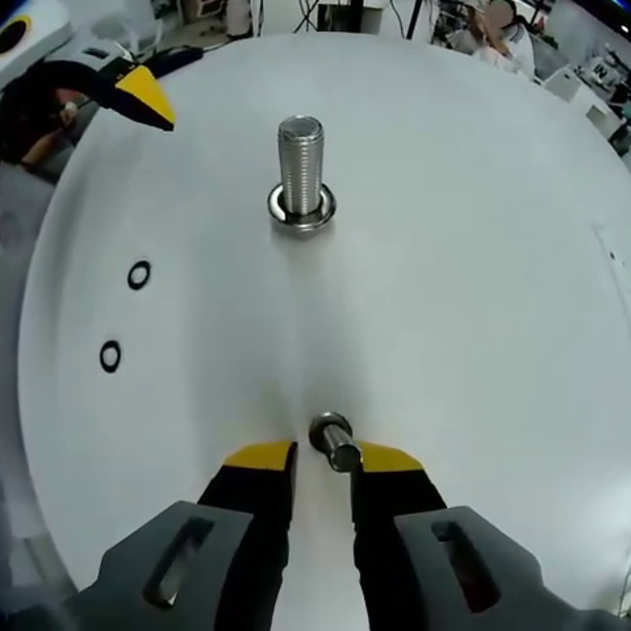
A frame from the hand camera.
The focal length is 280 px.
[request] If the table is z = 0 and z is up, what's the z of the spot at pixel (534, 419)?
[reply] Approximately 0.0 in.
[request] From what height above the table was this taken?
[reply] Approximately 5.3 in.
